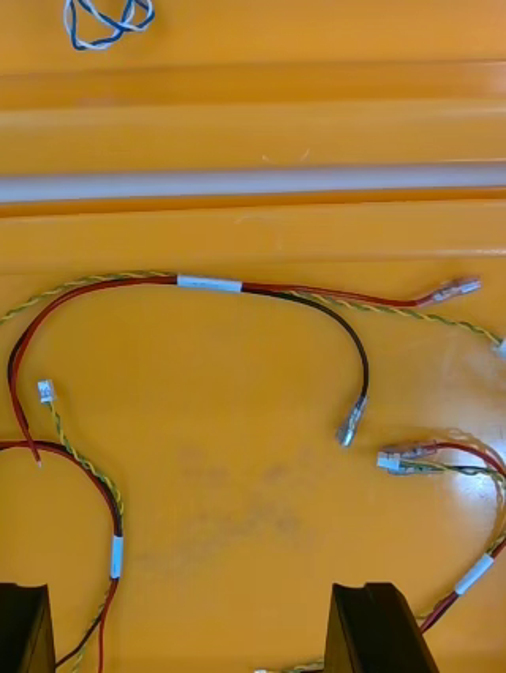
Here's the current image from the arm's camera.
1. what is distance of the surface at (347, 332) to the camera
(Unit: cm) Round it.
I'd estimate 24 centimeters.
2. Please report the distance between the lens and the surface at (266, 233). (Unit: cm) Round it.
Looks like 15 centimeters.
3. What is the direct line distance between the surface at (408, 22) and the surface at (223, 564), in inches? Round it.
They're about 9 inches apart.
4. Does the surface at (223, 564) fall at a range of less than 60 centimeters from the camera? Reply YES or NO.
YES
